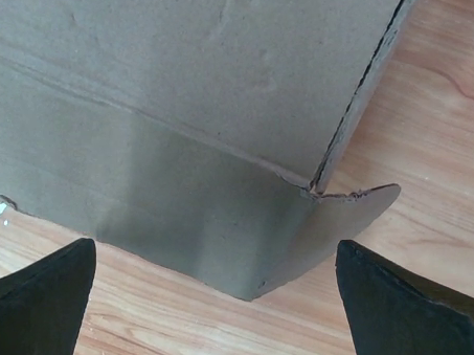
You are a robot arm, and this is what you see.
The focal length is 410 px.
remaining gripper advance to the brown cardboard paper box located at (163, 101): 0.02 meters
sideways move to the brown cardboard paper box: Left by 0.01 meters
